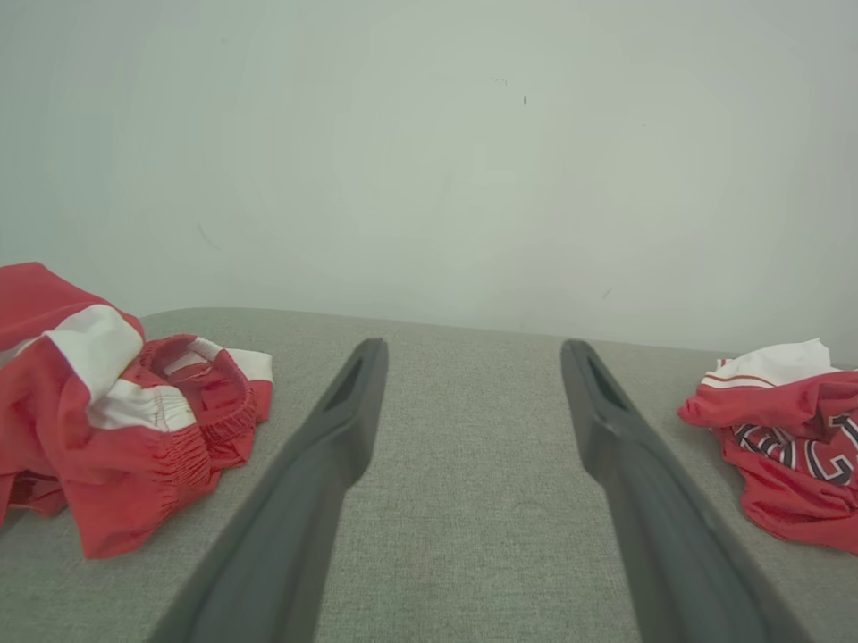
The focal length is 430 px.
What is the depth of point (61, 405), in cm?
17.9
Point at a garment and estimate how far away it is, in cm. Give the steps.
Pixel: (840, 438)
Endpoints: (805, 541), (844, 370)
Span in pixels = √((844 − 805)² + (541 − 370)²) = 175 px
Real span ≈ 11.4 cm
Depth = focal length × real span ÷ span in pixels = 430 × 11.4 ÷ 175 = 28.0 cm
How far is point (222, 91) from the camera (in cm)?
50.8
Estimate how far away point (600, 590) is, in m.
0.225
